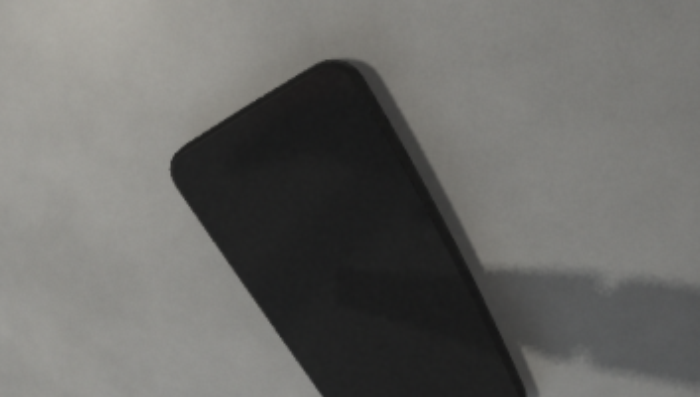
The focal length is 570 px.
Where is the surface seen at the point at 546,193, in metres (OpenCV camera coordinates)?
(0.060, -0.002, 0.168)

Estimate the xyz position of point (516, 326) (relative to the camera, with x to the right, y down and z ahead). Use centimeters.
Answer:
(5.8, 4.2, 18.6)

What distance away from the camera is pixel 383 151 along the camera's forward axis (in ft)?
0.530

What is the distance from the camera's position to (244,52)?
164 millimetres

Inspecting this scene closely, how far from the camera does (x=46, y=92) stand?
0.177m

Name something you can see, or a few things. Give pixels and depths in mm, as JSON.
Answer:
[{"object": "phone", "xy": [350, 259], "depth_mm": 176}]

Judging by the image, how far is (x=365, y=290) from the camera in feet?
0.590

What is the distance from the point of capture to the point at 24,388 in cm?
24.2

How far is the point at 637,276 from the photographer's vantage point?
173 mm

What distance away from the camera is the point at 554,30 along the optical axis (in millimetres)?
149

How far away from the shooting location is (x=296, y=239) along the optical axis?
0.579 feet
